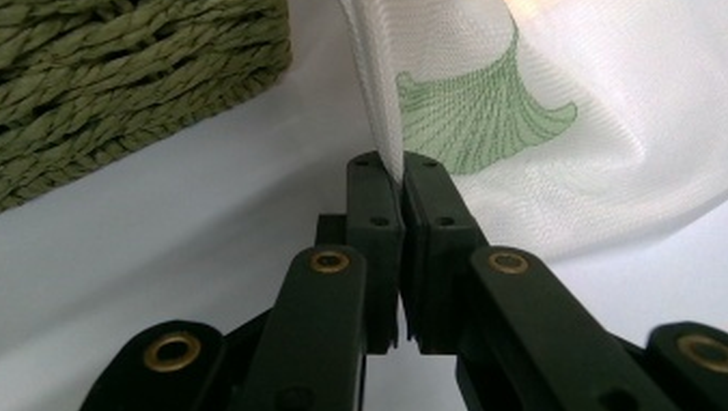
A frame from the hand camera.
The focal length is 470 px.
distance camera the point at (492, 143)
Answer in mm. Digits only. 119
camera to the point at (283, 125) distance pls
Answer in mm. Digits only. 128
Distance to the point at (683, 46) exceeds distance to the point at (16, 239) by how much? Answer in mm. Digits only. 35
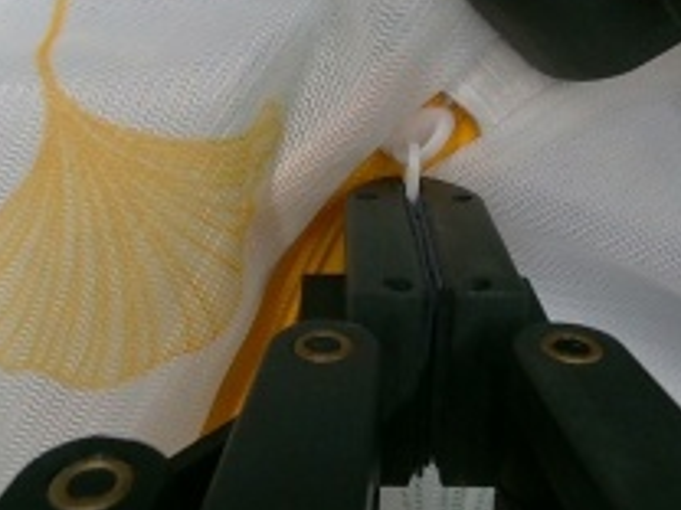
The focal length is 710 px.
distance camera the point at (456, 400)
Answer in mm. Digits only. 69
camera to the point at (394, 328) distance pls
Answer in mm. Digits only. 67
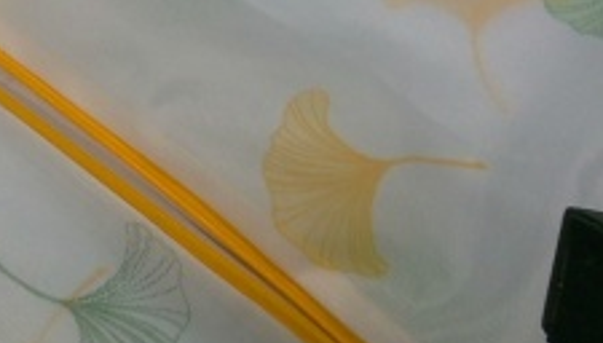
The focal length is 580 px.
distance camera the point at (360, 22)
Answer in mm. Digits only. 191
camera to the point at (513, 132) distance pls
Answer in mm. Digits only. 183
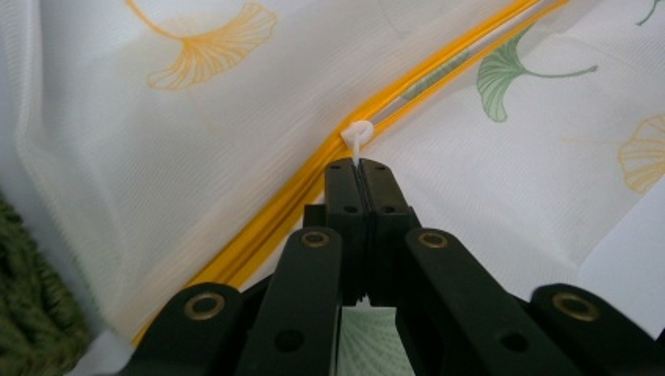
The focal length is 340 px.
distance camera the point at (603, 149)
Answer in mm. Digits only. 155
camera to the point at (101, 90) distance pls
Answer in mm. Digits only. 101
